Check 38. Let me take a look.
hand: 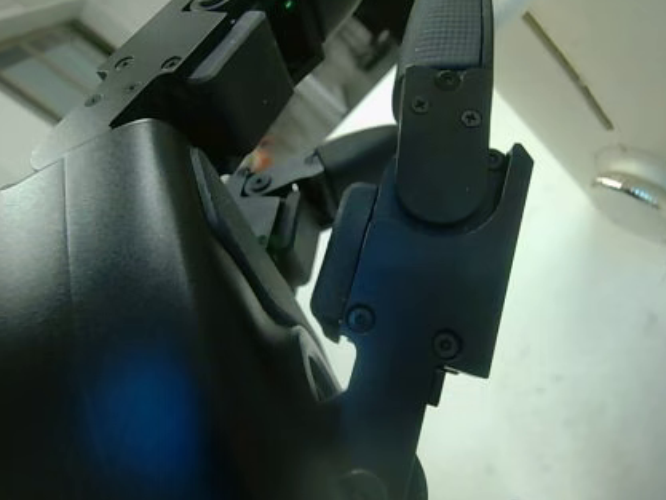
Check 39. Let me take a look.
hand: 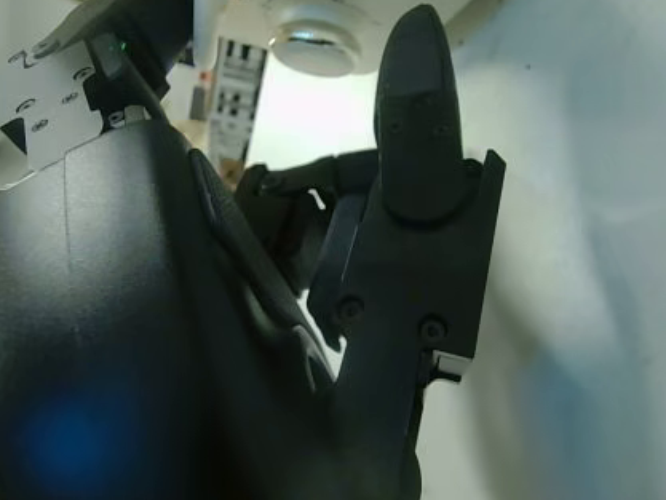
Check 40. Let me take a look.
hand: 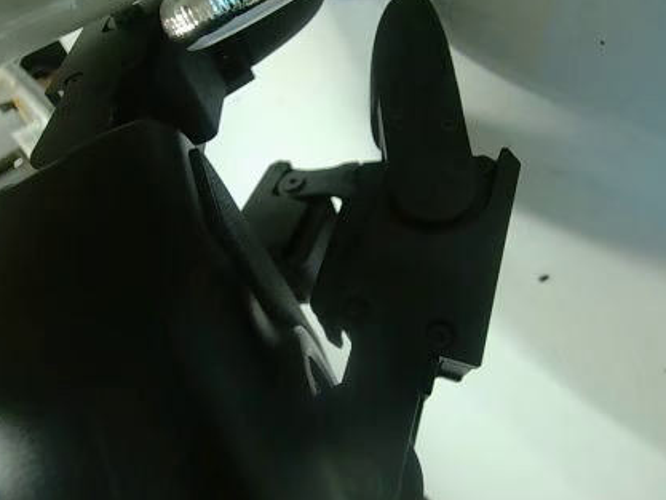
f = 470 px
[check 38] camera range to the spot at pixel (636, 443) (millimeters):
170
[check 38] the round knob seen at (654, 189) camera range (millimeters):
151
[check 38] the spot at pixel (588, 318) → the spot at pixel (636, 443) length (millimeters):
56
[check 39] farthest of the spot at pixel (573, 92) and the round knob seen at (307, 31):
round knob seen at (307, 31)
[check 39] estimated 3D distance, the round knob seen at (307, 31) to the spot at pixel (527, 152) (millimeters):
75
